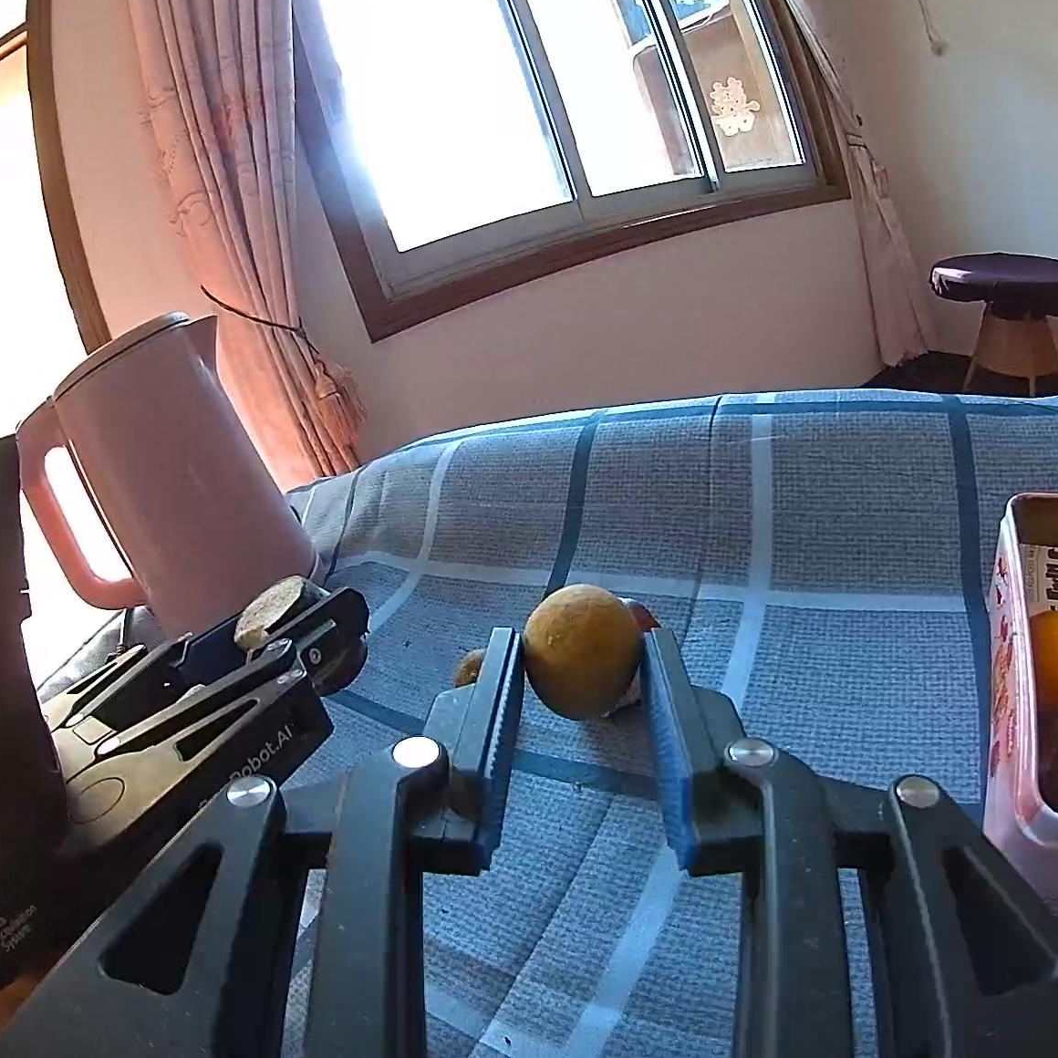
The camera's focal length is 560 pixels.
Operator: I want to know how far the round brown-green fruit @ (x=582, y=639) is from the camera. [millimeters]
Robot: 113 mm
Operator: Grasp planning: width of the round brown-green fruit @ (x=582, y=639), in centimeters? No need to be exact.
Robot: 3 cm
